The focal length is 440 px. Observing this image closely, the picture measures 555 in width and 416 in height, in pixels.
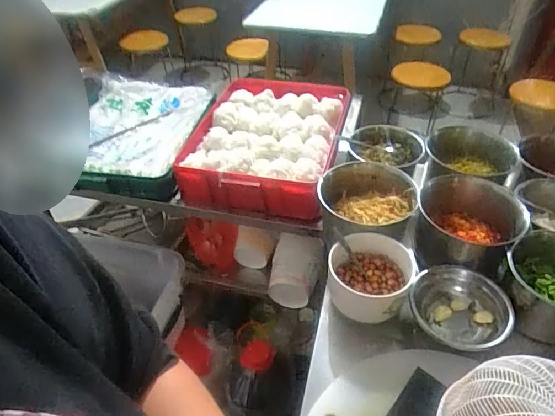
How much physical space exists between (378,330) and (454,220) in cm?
27.2

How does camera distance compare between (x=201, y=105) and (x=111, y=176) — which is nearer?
(x=111, y=176)

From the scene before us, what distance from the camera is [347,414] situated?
2.004 ft

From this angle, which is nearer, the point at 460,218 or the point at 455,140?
the point at 460,218

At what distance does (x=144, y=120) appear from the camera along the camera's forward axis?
127.8 centimetres

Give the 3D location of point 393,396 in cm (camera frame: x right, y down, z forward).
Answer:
(16.6, 27.0, 62.3)

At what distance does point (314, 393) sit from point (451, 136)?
2.128 ft

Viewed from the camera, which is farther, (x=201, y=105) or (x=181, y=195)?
(x=201, y=105)

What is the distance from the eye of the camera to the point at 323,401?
0.621 metres

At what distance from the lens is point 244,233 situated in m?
1.254

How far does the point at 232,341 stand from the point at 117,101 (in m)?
0.813

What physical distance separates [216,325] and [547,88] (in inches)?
80.62

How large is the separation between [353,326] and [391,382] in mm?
114

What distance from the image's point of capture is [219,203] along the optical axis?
1072 mm

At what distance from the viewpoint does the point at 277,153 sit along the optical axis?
3.604ft

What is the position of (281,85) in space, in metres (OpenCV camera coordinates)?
(0.011, -0.375, 1.331)

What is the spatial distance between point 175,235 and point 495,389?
1.025m

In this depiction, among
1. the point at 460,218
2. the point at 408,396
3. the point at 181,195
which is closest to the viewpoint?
the point at 408,396

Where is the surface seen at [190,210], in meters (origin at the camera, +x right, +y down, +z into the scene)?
(-0.221, 0.006, 1.100)

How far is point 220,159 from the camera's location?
1.061 meters

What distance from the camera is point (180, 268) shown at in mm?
1228

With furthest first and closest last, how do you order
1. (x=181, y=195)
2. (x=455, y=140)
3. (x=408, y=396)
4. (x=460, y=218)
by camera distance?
(x=181, y=195) > (x=455, y=140) > (x=460, y=218) > (x=408, y=396)

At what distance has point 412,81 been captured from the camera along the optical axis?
228.2 centimetres
